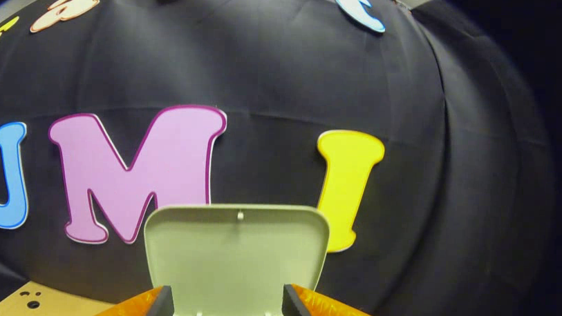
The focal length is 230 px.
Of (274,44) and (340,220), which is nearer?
(274,44)

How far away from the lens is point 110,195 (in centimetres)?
30.5

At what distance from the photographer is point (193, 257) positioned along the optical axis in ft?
0.60

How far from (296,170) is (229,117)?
0.501 feet

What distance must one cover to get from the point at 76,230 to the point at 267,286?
1.348 ft

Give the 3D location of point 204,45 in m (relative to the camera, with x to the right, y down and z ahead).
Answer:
(-0.113, -0.231, 0.328)

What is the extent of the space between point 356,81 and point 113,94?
17.71 inches

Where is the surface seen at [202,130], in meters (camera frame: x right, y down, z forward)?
(-0.123, -0.052, 0.340)

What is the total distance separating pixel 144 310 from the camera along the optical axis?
0.07 meters

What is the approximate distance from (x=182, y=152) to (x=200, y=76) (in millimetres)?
149

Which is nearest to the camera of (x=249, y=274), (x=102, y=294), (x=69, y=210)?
(x=249, y=274)

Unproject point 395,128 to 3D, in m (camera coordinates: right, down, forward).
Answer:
(0.260, -0.084, 0.450)

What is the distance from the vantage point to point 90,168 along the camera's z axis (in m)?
0.29

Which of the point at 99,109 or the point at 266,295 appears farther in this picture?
the point at 99,109

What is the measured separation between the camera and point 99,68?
272 millimetres

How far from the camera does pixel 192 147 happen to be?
0.34m

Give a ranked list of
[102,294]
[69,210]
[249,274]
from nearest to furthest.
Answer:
1. [249,274]
2. [69,210]
3. [102,294]

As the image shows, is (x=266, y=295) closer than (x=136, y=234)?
Yes

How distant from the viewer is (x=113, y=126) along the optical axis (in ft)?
0.97

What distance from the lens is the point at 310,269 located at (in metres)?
0.21

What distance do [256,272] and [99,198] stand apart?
0.32 meters

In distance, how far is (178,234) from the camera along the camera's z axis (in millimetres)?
178

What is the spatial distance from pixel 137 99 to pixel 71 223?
319 mm
